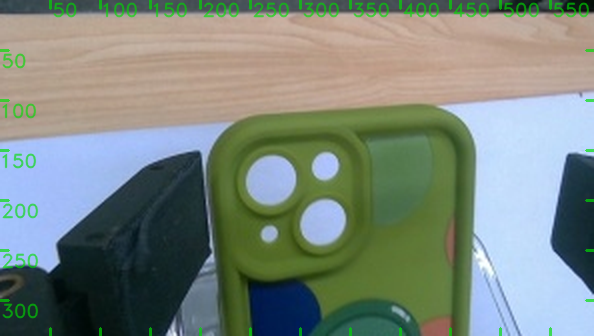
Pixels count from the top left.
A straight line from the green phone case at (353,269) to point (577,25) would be 38 cm long.
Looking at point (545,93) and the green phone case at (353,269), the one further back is point (545,93).
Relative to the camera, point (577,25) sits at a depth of 37 cm.
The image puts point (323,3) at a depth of 136 cm.
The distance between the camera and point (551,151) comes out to 27 cm.
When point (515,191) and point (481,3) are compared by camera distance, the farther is point (481,3).
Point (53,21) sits 27 cm from the camera.
